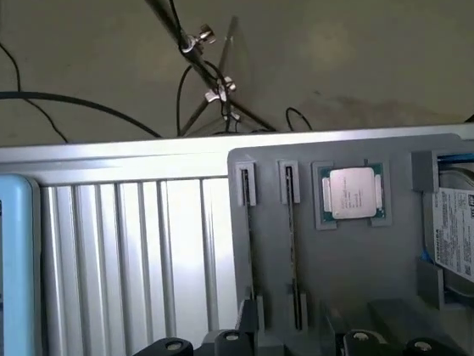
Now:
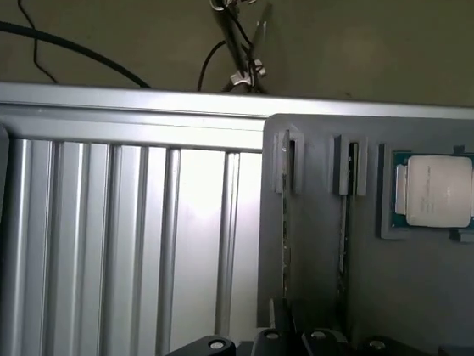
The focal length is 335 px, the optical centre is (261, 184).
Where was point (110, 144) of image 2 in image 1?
[114, 183]
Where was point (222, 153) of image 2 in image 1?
[197, 180]
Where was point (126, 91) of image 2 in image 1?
[118, 142]
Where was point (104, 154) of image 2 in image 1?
[110, 191]
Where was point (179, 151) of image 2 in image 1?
[165, 183]
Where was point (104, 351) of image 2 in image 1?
[128, 336]
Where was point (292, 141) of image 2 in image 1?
[244, 170]
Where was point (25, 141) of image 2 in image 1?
[50, 188]
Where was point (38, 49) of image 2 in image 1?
[20, 81]
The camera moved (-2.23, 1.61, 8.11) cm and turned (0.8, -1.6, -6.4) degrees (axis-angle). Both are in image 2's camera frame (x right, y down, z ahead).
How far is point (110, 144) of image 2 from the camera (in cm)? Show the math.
Same point in image 1: (114, 183)
Lens distortion: small
Without the rotation = (114, 183) rotated by (-0.8, 1.6, 6.4) degrees = (126, 172)
Parallax in y = 172 − 144 = 28 px
Pixels from centre = 172 − 184 = -12 px
Depth = (focal length × move down − pixels from centre × move ahead) / parallax = (335 × 1.61 − (-12) × 8.11) / 28 = (539.35 − (-97.32)) / 28 = 636.67 / 28 = 22.7 cm
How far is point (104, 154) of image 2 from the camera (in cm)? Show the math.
Same point in image 1: (110, 191)
Lens distortion: small
Without the rotation = (110, 191) rotated by (-0.8, 1.6, 6.4) degrees = (121, 179)
Parallax in y = 179 − 154 = 25 px
Pixels from centre = 179 − 184 = -5 px
Depth = (focal length × move down − pixels from centre × move ahead) / parallax = (335 × 1.61 − (-5) × 8.11) / 25 = (539.35 − (-40.55)) / 25 = 579.9 / 25 = 23.2 cm
